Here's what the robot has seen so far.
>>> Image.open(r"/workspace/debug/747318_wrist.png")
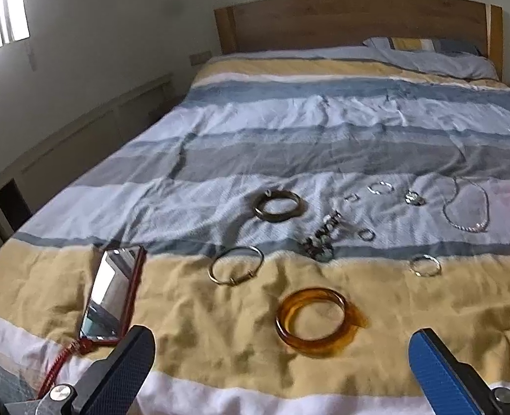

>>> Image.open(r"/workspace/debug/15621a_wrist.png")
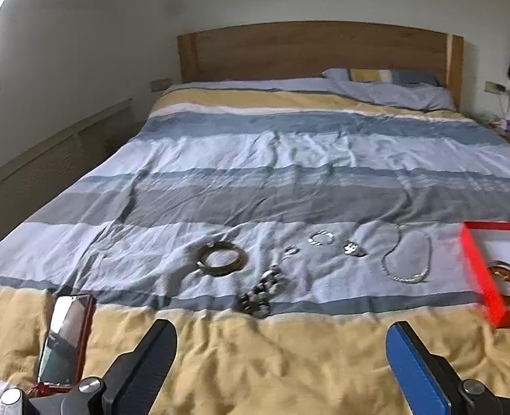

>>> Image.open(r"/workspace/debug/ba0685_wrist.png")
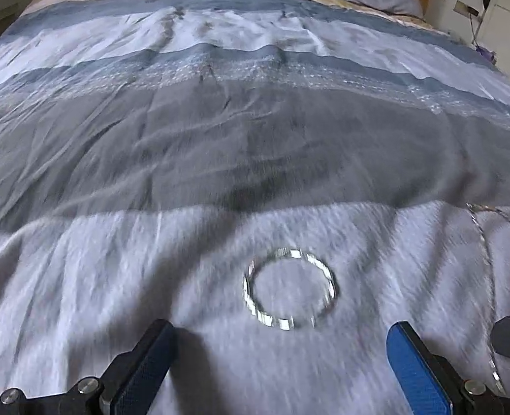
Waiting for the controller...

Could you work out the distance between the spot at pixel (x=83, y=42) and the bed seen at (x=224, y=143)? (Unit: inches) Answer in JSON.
{"result_in": 15.3}
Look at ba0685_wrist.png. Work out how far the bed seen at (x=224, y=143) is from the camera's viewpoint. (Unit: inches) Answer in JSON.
{"result_in": 7.5}
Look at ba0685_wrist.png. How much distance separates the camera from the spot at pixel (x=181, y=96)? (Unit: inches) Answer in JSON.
{"result_in": 9.1}
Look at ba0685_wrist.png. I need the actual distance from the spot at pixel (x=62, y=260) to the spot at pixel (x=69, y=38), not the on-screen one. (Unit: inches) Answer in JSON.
{"result_in": 19.7}
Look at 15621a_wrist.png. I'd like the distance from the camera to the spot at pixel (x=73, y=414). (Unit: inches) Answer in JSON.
{"result_in": 2.2}
